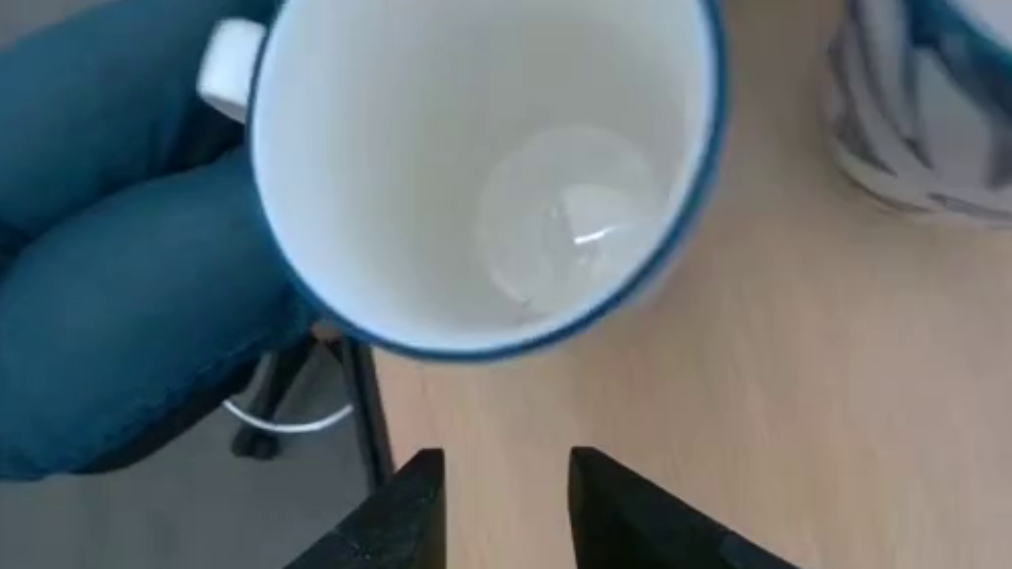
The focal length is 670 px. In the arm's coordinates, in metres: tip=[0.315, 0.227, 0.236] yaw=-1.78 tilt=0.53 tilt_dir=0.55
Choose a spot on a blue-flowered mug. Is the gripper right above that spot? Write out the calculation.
Blue-flowered mug: pixel (968, 88)
Where the gripper would land: (611, 425)
Gap right in the picture ≈ 0.065 m
Gap up in the picture ≈ 0.057 m
Picture right, in the arm's axes = (cos(yaw), sin(yaw)) = (cos(-1.78), sin(-1.78)) = (-0.208, -0.978)
Picture up, in the arm's axes = (-sin(yaw), cos(yaw)) = (0.978, -0.208)
Move = gap right × picture right + gap up × picture up = 0.065 × (-0.208, -0.978) + 0.057 × (0.978, -0.208) = (0.042, -0.075) m
Target = tip + move = (0.315, 0.227) + (0.042, -0.075) = (0.357, 0.152) m
Length of the move = √(0.042² + (-0.075)²) = 0.086 m
Lined up (within 0.02 m)? 0.086 ≥ 0.02, so no
